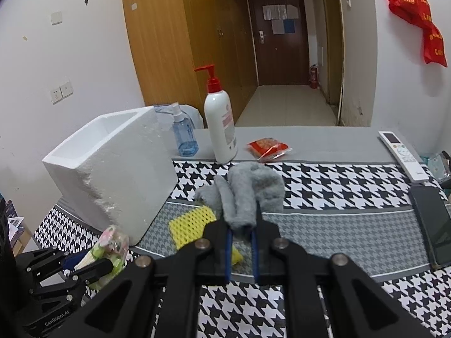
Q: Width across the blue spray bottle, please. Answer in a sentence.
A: The blue spray bottle measures 4.5 cm across.
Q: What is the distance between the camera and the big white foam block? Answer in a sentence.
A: From the viewpoint of this photo, the big white foam block is 21.7 cm away.
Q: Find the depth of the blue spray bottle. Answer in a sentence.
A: The blue spray bottle has a depth from the camera of 41.9 cm.
